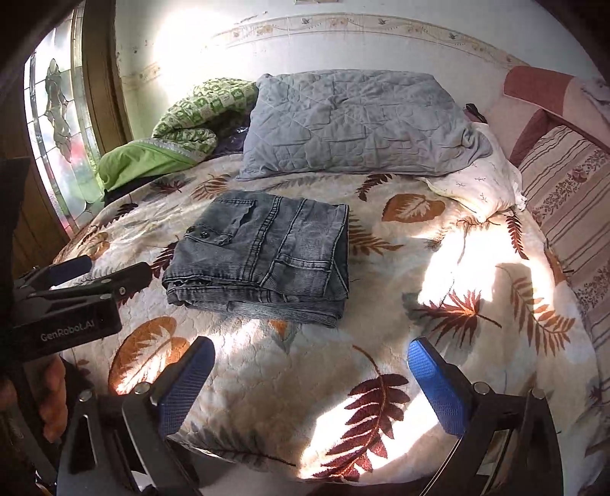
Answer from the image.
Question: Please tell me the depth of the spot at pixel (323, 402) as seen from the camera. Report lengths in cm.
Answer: approximately 19.1 centimeters

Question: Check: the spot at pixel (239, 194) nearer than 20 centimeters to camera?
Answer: no

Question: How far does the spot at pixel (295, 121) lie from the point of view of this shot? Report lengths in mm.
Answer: approximately 503 millimeters

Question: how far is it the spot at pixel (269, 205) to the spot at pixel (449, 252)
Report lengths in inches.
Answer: approximately 11.4 inches

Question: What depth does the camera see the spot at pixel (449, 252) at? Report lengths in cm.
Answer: approximately 31.9 centimeters

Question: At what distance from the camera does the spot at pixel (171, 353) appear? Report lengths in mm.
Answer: approximately 226 millimeters

